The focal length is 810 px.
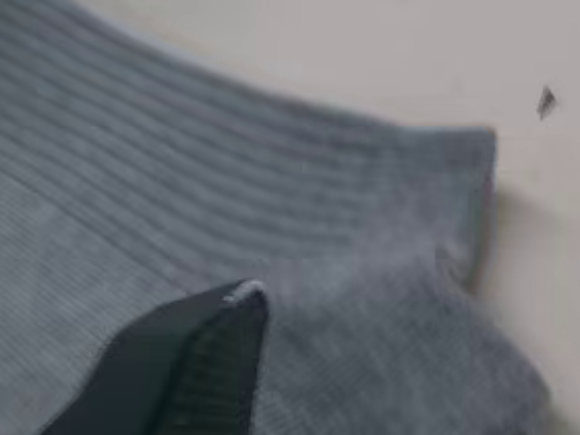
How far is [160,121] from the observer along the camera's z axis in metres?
0.159

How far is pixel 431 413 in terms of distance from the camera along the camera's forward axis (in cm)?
11.4

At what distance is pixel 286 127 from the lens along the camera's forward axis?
152mm

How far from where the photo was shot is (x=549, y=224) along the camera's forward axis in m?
0.126

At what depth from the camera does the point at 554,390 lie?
0.358 ft

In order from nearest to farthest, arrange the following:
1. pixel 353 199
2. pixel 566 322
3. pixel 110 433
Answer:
pixel 110 433 → pixel 566 322 → pixel 353 199

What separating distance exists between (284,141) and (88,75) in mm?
45

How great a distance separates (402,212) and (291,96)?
32mm

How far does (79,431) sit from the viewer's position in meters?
0.069

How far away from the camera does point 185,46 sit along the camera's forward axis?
0.171 metres

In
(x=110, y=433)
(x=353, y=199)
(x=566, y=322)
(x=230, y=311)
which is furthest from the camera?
(x=353, y=199)

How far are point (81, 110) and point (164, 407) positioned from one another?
0.107 meters

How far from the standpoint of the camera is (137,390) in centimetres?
7.3

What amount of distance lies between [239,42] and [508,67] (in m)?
0.055

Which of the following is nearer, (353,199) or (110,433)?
(110,433)

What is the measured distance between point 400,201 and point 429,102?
0.83 inches

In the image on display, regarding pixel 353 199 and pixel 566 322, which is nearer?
pixel 566 322

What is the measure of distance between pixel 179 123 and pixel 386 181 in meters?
0.042

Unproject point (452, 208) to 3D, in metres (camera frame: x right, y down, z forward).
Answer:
(0.027, -0.001, 0.133)

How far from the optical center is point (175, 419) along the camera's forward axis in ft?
0.234

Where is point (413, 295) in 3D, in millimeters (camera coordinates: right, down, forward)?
(19, 12, 125)

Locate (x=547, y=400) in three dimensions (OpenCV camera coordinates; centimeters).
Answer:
(3.5, 2.6, 10.8)

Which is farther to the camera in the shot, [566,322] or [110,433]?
[566,322]
